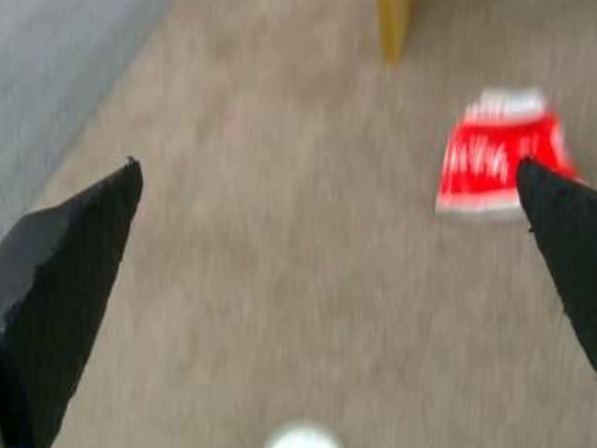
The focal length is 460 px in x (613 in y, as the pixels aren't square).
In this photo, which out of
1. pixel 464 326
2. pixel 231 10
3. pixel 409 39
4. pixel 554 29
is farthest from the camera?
pixel 231 10

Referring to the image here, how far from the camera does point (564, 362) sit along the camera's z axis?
0.435m

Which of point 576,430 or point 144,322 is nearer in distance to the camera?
point 576,430

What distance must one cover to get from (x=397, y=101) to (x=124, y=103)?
20.78 inches

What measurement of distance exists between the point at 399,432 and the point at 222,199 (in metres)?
0.354

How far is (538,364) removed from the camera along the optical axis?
0.441 metres

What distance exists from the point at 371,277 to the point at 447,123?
0.214 m

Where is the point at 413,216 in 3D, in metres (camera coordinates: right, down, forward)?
(0.140, -0.008, 0.569)

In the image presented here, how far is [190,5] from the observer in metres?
1.039

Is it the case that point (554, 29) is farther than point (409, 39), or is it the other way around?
point (409, 39)

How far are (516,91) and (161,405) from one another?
55.1 centimetres

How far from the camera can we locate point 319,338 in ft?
1.700

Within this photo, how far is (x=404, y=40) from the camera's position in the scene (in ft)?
2.477

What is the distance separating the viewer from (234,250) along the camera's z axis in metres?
0.614

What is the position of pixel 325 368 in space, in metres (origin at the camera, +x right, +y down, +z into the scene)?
(0.027, 0.115, 0.498)

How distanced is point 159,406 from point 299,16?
0.609 metres

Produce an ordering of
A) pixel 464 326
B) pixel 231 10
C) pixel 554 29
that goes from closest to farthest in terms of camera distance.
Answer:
1. pixel 464 326
2. pixel 554 29
3. pixel 231 10

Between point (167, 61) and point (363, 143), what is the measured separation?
481mm

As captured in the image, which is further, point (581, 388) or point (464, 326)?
point (464, 326)

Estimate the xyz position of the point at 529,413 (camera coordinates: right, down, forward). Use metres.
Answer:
(0.206, 0.127, 0.421)

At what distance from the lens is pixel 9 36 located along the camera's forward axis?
4.010ft

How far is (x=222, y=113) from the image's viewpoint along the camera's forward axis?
782mm

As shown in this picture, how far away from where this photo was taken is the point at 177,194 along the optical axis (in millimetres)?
702
